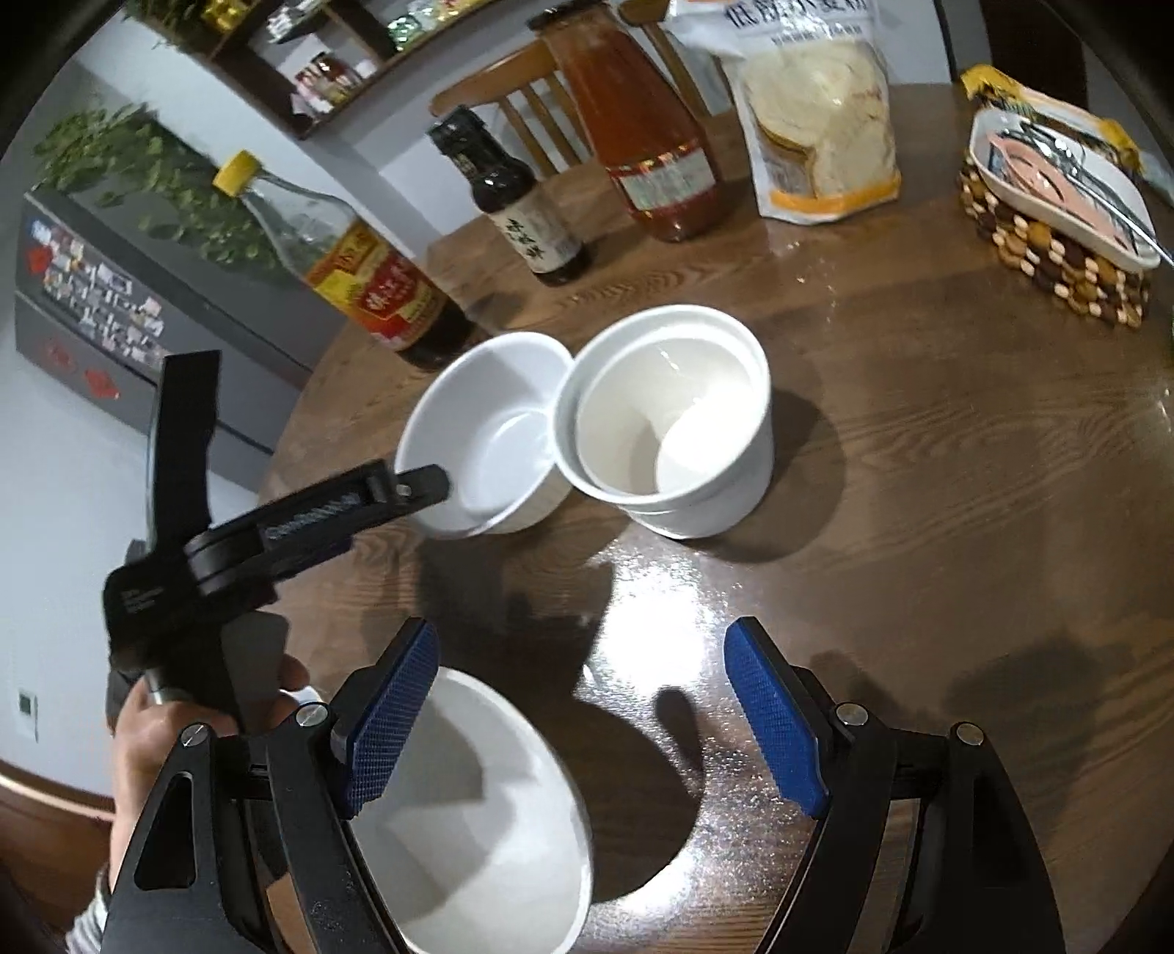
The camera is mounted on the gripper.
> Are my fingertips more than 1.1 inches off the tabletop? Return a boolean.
true
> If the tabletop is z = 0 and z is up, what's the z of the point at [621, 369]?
around 1.9 inches
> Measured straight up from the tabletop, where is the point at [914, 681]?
around 0.0 inches
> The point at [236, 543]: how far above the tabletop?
around 5.6 inches
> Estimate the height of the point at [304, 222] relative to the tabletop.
around 6.6 inches
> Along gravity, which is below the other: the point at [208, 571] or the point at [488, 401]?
the point at [488, 401]
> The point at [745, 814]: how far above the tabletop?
around 0.0 inches
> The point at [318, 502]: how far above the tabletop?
around 4.7 inches
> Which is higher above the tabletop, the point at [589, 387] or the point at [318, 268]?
the point at [318, 268]
